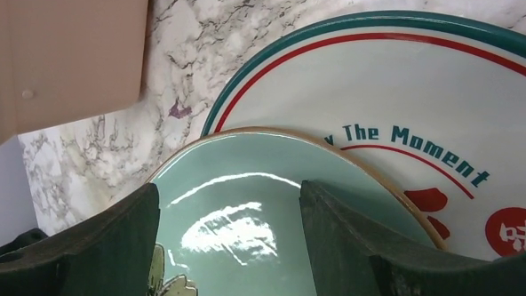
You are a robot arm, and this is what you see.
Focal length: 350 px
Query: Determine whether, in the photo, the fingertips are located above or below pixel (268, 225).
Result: above
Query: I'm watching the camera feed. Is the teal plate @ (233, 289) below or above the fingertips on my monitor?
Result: below
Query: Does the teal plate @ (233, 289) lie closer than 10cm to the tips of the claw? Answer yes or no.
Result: yes
